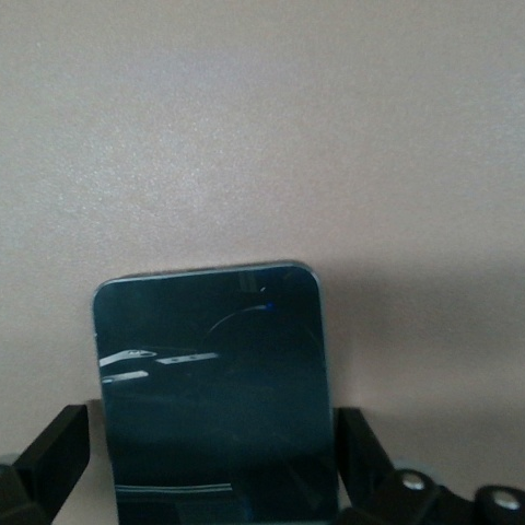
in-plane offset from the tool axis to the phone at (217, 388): 0 in to the right and 1 in up
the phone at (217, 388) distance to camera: 5 in
